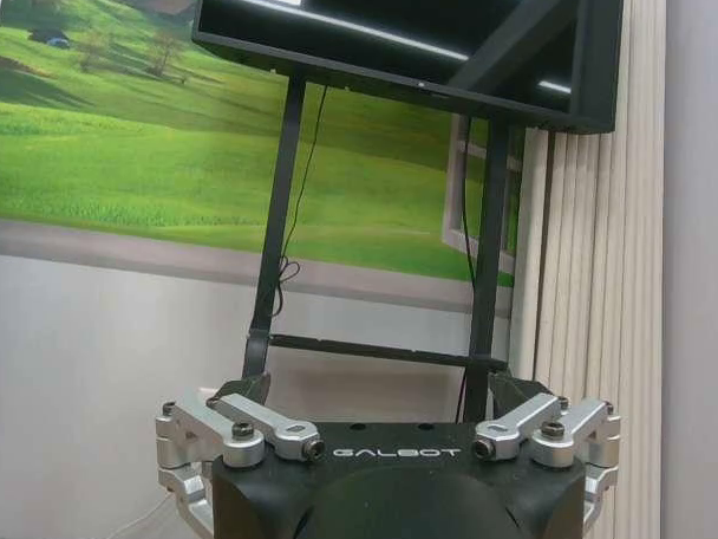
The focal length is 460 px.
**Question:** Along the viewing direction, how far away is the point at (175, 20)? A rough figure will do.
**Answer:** approx. 119 cm

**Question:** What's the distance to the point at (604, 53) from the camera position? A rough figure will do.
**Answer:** approx. 110 cm

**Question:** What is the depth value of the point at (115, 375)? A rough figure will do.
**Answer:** approx. 108 cm

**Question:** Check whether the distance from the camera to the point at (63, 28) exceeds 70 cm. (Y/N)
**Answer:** Y

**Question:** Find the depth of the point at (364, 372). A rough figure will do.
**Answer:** approx. 117 cm

